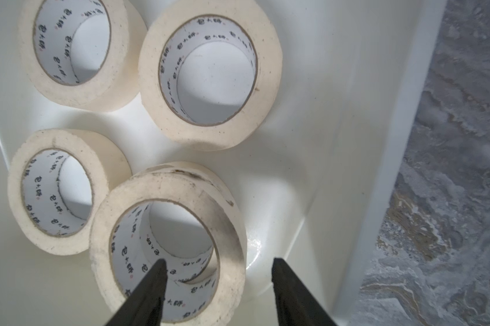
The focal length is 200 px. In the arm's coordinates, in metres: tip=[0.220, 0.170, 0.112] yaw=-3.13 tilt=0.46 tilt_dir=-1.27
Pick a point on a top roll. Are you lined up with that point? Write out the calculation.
Top roll: pixel (54, 12)
Spot straight below the gripper: (229, 244)
Gap right in the image: about -0.175 m
Gap up in the image: about 0.181 m
Image right, in the arm's axes = (cos(yaw), sin(yaw)) = (cos(-3.13), sin(-3.13)) = (-1.000, -0.012)
Image up, in the arm's axes = (-sin(yaw), cos(yaw)) = (0.012, -1.000)
Move = gap right * image right + gap up * image up = -0.175 * (-1.000, -0.012) + 0.181 * (0.012, -1.000) = (0.177, -0.179) m
Target = tip + move = (0.220, 0.170) + (0.177, -0.179) = (0.397, -0.009) m
Length of the move = sqrt(0.177^2 + (-0.179)^2) = 0.252 m
Lined up (within 0.02 m)? 0.252 >= 0.02, so no
